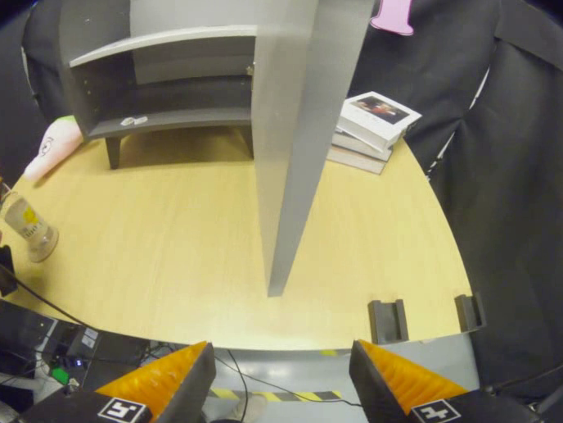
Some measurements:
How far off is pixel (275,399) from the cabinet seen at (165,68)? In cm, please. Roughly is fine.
Approximately 123 centimeters
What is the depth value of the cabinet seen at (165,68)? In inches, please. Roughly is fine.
Approximately 22 inches
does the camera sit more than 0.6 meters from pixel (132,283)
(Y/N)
N
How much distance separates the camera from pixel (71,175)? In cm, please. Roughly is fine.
Approximately 49 centimeters
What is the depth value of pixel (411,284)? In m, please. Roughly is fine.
Approximately 0.36 meters
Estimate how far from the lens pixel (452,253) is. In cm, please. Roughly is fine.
Approximately 40 centimeters
